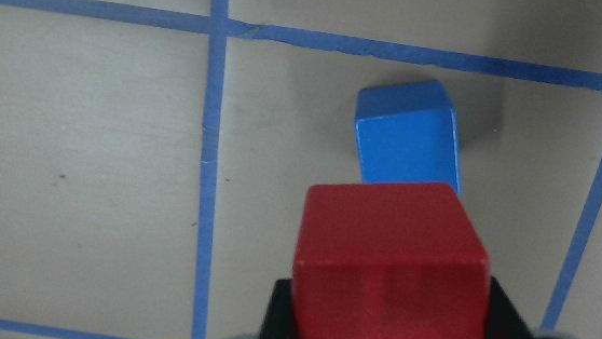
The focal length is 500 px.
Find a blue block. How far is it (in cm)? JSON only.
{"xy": [406, 130], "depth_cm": 24.3}
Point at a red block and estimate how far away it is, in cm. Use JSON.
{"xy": [392, 267], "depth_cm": 12.9}
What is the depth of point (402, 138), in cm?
24.5
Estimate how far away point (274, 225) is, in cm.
32.2
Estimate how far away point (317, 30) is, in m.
0.277
